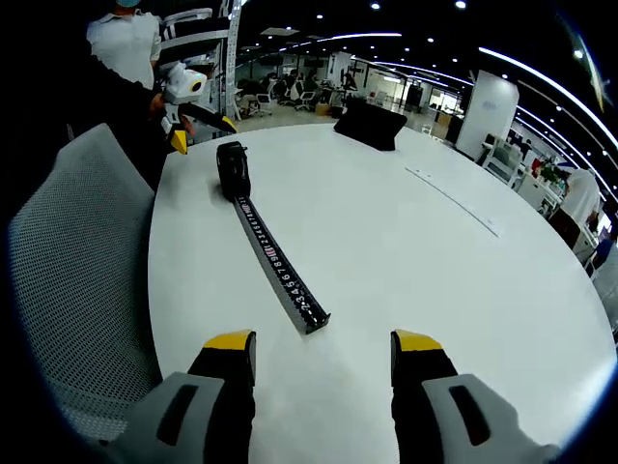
Q: For this image, determine the depth of the surface at (335, 279).
A: approximately 22.3 centimetres
Q: Work out which of the surface at (236, 274) and the surface at (419, 236) is closer to the camera.
A: the surface at (236, 274)
Q: How far does the surface at (419, 236) sit from the surface at (335, 279)?
A: approximately 16.2 centimetres
